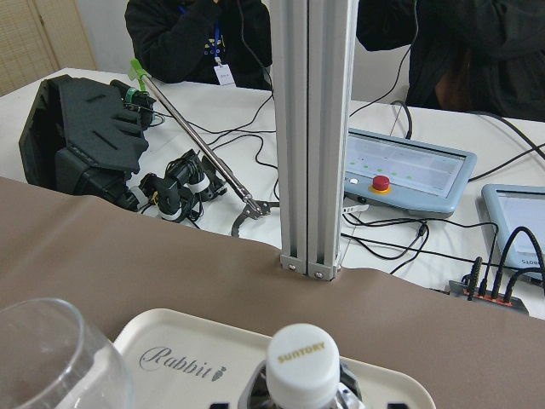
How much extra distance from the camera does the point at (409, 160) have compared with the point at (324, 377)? I'd say 24.7 inches.
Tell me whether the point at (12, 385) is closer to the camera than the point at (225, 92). yes
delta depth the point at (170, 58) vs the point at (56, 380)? The point at (170, 58) is farther by 41.3 inches.
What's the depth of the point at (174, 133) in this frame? Looks like 39.7 inches.
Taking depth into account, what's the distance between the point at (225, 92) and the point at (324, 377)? Around 45.0 inches, point to point.
